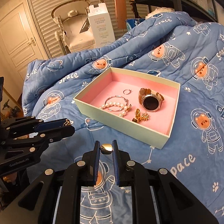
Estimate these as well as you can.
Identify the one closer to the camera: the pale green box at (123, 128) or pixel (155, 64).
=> pale green box at (123, 128)
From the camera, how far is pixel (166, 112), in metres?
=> 0.216
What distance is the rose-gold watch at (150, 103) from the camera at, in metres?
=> 0.211
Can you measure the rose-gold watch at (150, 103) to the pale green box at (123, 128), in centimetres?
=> 8.2
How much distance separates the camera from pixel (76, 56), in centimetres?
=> 31.4
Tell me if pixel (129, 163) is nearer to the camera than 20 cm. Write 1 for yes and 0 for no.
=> 1
